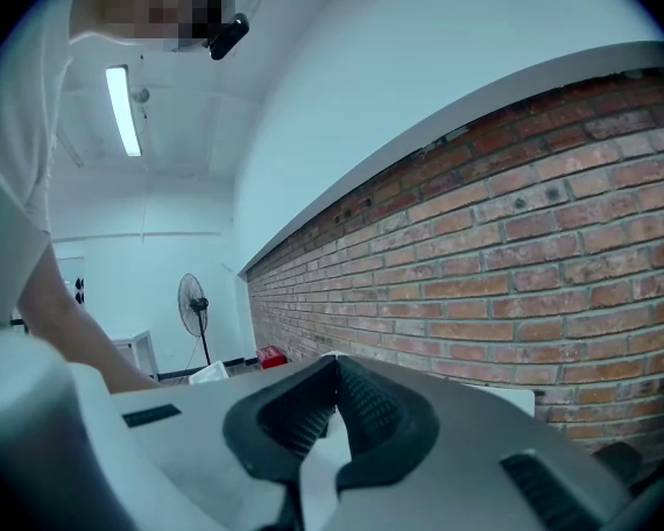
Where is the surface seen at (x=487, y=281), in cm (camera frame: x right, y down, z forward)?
(37.1, 3.9, 33.6)

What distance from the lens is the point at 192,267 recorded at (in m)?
2.124

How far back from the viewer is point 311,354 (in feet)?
3.331

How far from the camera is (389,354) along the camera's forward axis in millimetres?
572

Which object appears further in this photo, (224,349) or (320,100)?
(224,349)

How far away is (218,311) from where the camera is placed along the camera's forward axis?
2.235m

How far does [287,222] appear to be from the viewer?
0.878m

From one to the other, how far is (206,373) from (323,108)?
36.14 inches

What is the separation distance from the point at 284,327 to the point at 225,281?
5.213 ft

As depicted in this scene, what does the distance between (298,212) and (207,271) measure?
7.271ft

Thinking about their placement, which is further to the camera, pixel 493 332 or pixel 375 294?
pixel 375 294

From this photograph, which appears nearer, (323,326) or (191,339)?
(323,326)

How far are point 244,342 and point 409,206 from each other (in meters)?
2.681

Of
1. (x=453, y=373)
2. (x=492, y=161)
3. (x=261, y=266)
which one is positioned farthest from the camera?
(x=261, y=266)

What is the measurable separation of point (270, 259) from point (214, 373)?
1.359 meters

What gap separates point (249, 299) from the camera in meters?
2.384

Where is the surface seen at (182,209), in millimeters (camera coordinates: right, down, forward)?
(-2230, -827, 2119)

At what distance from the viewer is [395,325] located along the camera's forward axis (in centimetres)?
55.5

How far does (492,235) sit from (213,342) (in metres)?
2.942

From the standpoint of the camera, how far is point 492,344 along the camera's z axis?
0.318 metres

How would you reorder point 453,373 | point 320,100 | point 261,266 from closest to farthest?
point 453,373
point 320,100
point 261,266

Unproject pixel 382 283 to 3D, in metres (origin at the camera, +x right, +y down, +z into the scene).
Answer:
(0.176, 0.063, 0.594)

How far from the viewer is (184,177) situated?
216.9 cm
